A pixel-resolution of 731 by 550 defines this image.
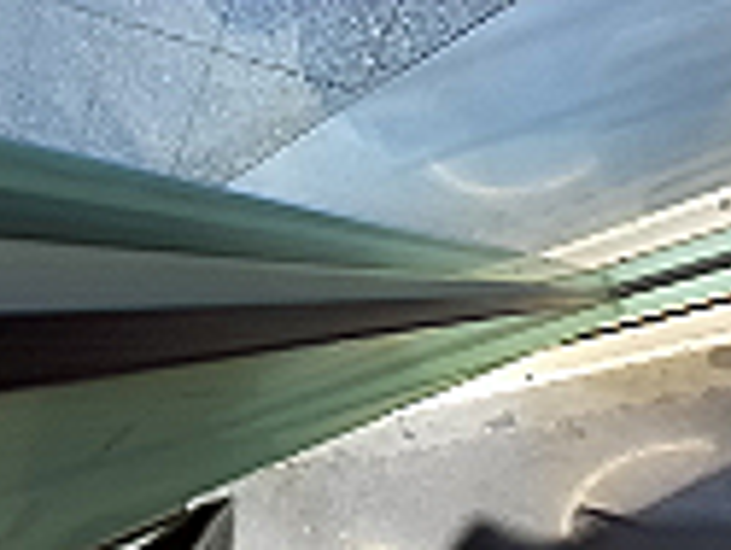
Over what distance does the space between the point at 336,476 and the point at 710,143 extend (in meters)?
0.97

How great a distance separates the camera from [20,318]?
12.1cm

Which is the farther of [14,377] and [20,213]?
[20,213]

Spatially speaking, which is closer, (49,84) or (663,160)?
(663,160)

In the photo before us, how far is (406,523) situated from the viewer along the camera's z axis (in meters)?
1.13

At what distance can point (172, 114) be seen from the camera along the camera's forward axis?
1.25m

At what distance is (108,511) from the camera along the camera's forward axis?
170mm

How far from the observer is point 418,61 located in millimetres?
1009

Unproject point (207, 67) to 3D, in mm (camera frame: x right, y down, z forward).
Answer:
(-355, -467, 1163)

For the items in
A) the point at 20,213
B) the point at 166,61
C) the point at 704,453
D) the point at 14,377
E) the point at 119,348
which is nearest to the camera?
the point at 14,377

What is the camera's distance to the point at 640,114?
2.842 feet

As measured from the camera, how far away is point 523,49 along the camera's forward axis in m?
0.93

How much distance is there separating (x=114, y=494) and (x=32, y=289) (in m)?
0.08

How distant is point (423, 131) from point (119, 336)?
0.96 metres

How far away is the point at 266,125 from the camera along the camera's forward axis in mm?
1176

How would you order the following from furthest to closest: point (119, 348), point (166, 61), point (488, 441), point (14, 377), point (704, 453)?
point (166, 61) > point (488, 441) > point (704, 453) > point (119, 348) > point (14, 377)

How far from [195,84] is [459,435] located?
96.2 centimetres

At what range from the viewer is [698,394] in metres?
0.83

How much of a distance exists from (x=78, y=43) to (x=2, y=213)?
1.41 m

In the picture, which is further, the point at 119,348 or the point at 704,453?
the point at 704,453

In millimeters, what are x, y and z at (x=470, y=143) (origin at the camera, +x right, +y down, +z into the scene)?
(197, -250, 1015)

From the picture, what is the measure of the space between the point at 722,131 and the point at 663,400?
416 millimetres

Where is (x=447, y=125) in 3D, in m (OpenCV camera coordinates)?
(0.154, -0.284, 1.016)
